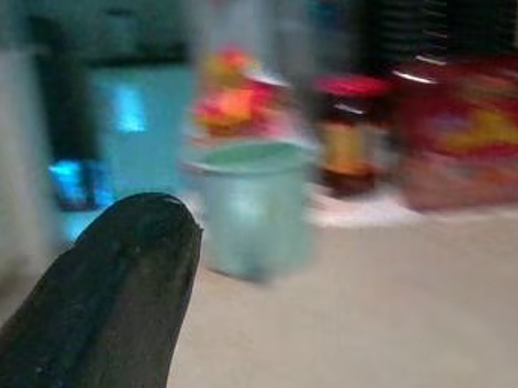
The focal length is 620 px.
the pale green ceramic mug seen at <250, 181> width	7.0 cm
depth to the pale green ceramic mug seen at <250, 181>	40.0 cm
